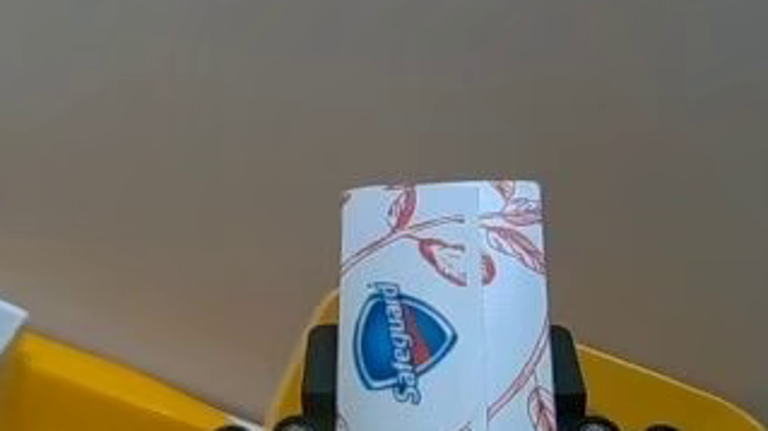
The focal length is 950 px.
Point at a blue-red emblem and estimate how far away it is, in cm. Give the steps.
Pixel: (393, 343)
Edges: (370, 389), (420, 301)
Apparent span = sqrt((420 - 370)^2 + (389 - 301)^2) = 101 px
Physical span ≈ 1.6 cm
Depth = focal length * physical span / apparent span = 950 * 1.6 / 101 = 15.0 cm
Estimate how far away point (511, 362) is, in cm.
14.7
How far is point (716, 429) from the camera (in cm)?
39.2
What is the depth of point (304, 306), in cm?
41.1
